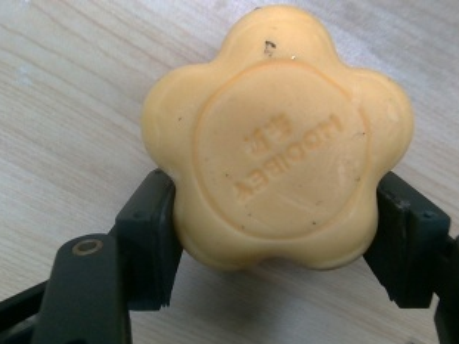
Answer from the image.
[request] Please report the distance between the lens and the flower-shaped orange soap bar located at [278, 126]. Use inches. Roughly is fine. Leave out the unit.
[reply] 3
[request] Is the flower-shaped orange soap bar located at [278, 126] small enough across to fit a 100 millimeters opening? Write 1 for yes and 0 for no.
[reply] 1
